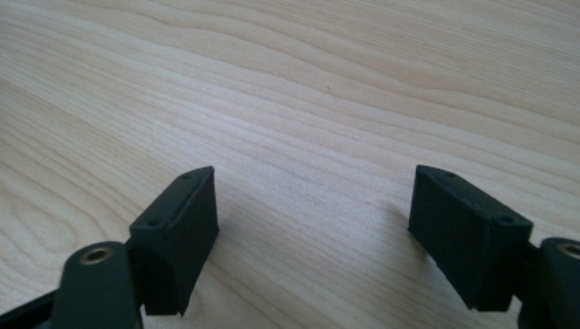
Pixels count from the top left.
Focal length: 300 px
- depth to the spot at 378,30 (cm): 16
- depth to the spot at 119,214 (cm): 11
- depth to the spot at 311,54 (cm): 15
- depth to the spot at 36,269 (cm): 10
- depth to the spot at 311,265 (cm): 10
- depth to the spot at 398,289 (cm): 9
